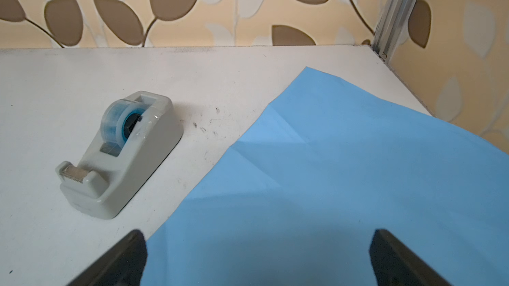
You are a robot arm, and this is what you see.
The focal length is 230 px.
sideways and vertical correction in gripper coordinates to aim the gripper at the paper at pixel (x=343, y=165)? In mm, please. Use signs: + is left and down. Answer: -96, 73
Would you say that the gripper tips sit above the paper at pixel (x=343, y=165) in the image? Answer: no
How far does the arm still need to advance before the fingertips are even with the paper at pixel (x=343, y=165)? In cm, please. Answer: 14.2
